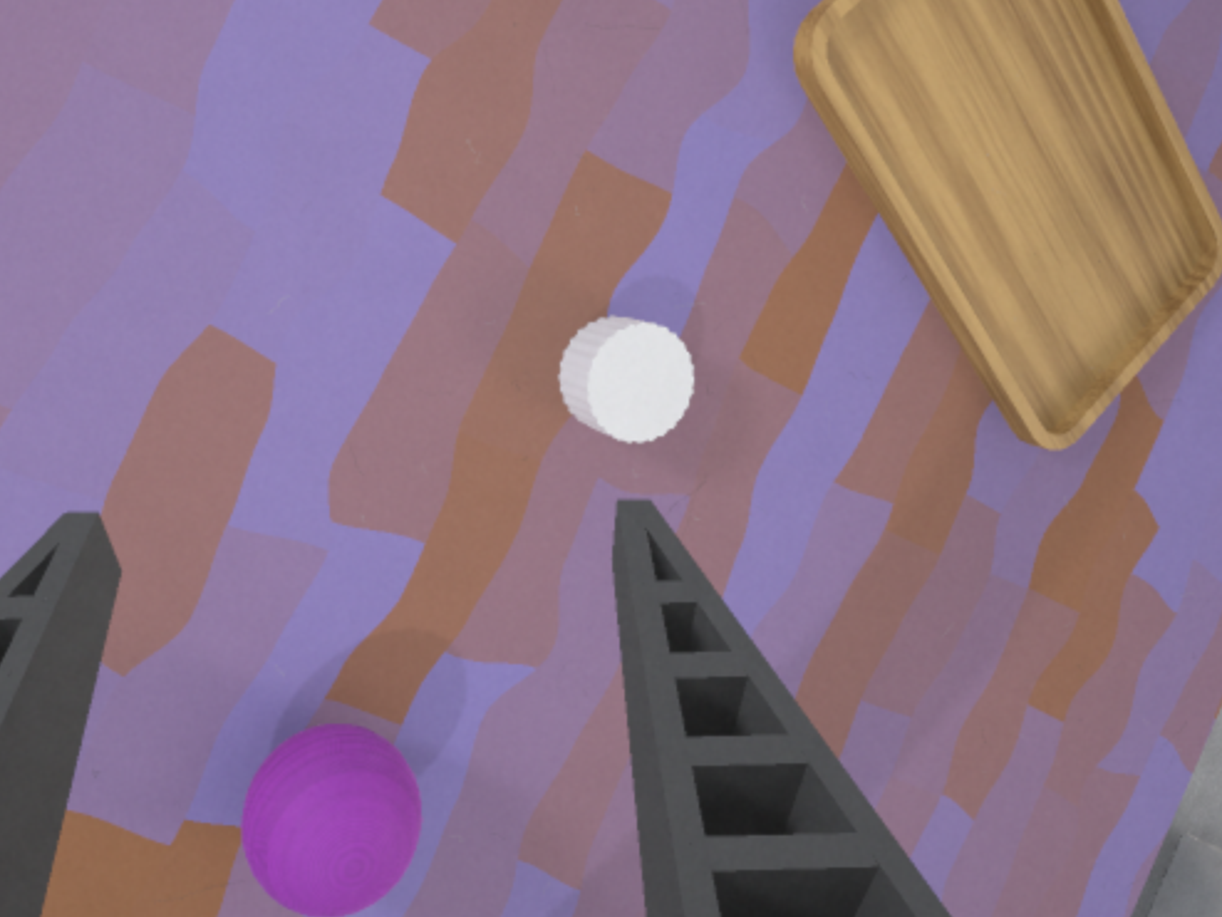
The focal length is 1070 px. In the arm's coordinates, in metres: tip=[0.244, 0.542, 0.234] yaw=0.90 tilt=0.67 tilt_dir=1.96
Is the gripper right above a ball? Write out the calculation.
Ball: pixel (330, 821)
Where the gripper would land, going straight down: (174, 316)
Gap right in the image ≈ 0.037 m
Gap up in the image ≈ -0.171 m
Image right, in the arm's axes = (cos(yaw), sin(yaw)) = (cos(0.90), sin(0.90)) = (0.622, 0.783)
Image up, in the arm's axes = (-sin(yaw), cos(yaw)) = (-0.783, 0.622)
Move = gap right × image right + gap up × image up = 0.037 × (0.622, 0.783) + (-0.171) × (-0.783, 0.622) = (0.157, -0.077) m
New position = tip + move = (0.244, 0.542) + (0.157, -0.077) = (0.401, 0.465) m
Length of the move = √(0.157² + (-0.077)²) = 0.175 m
Lined up (within 0.02 m)? 0.175 ≥ 0.02, so no
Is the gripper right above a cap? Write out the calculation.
Cap: pixel (625, 377)
Where the gripper would land, going straight down: (174, 316)
Gap right in the image ≈ 0.172 m
Gap up in the image ≈ -0.031 m
Image right, in the arm's axes = (cos(yaw), sin(yaw)) = (cos(0.90), sin(0.90)) = (0.622, 0.783)
Image up, in the arm's axes = (-sin(yaw), cos(yaw)) = (-0.783, 0.622)
Move = gap right × image right + gap up × image up = 0.172 × (0.622, 0.783) + (-0.031) × (-0.783, 0.622) = (0.131, 0.115) m
New position = tip + move = (0.244, 0.542) + (0.131, 0.115) = (0.375, 0.657) m
Length of the move = √(0.131² + 0.115²) = 0.174 m
Lined up (within 0.02 m)? 0.174 ≥ 0.02, so no
